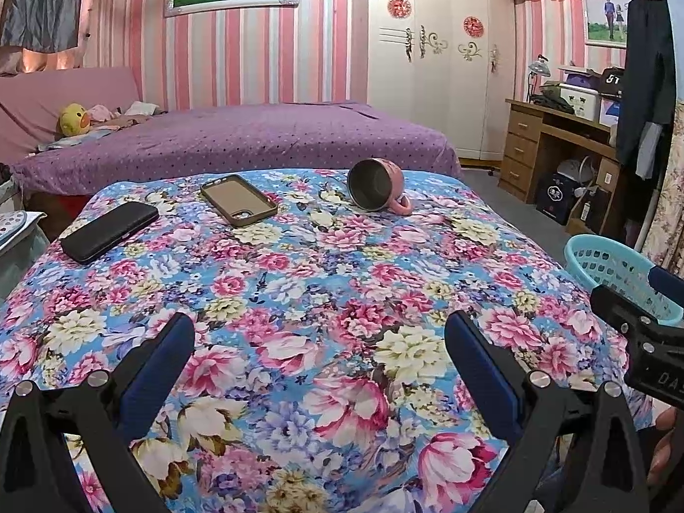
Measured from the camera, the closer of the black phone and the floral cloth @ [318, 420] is the floral cloth.
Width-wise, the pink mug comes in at 85 millimetres.
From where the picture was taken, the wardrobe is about 2041 millimetres away.
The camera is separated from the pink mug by 447 millimetres.
